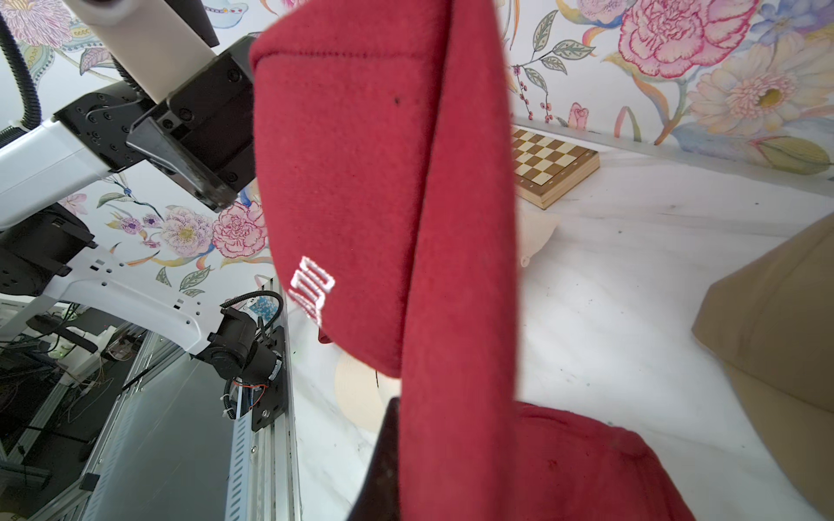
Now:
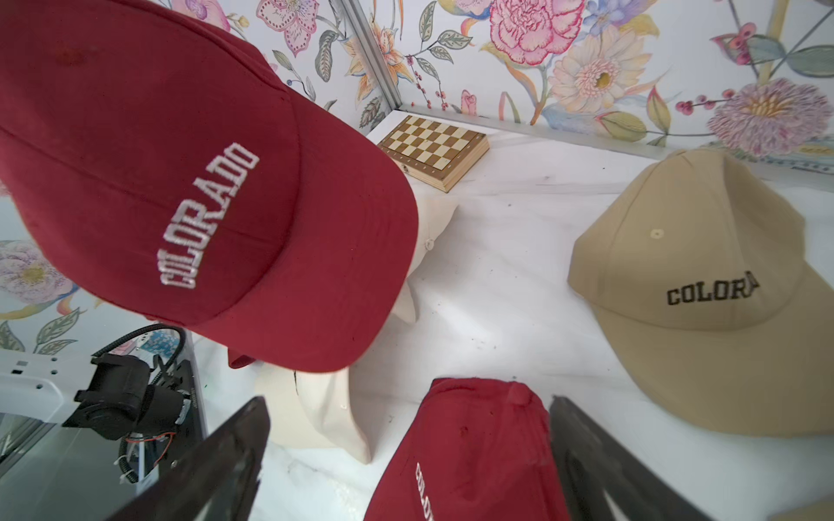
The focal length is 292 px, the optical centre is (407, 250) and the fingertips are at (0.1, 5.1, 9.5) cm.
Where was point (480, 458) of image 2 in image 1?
[571, 498]
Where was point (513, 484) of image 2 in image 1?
out of view
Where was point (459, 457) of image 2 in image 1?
[545, 490]
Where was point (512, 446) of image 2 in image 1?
[617, 496]
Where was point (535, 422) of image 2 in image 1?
[650, 478]
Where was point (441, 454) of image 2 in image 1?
[522, 481]
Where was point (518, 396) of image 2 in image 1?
[628, 445]
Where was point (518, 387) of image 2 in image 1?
[628, 436]
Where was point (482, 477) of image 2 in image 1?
[574, 519]
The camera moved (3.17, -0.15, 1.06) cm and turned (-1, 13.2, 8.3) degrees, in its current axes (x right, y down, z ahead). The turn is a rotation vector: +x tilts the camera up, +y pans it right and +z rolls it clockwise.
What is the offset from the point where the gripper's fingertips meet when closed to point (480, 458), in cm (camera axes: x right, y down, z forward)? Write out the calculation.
In image 1: (571, 498)
Lens distortion: small
Without the rotation = (571, 498) rotated by (1, -13.2, -8.3) degrees = (519, 446)
Parallax in x = 519 - 480 = 39 px
Pixels from centre = 519 - 407 = 112 px
Depth = (focal length × move right - pixels from centre × move ahead) / parallax = (292 × 3.17 - 112 × 1.06) / 39 = (925.64 - 118.72) / 39 = 806.92 / 39 = 20.7 cm
Right of the camera ≈ 5.2 cm
Down from the camera ≈ 13.8 cm
From the fingertips = (right, down, depth) - fingertips = (5.2, 13.8, 20.7) - (0.1, 5.1, 9.5) = (5.1, 8.7, 11.2) cm
If I closed now, would that point be between the fingertips? no
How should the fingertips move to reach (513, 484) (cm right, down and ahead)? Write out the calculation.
In image 1: out of view, so can't triangulate
Depth ≈ 17.3 cm
Right of the camera ≈ 6.3 cm
Down from the camera ≈ 13.0 cm
From the fingertips = (right, down, depth) - fingertips = (6.3, 13.0, 17.3) - (0.1, 5.1, 9.5) = (6.2, 7.9, 7.8) cm
If I closed now, would that point be between the fingertips? no
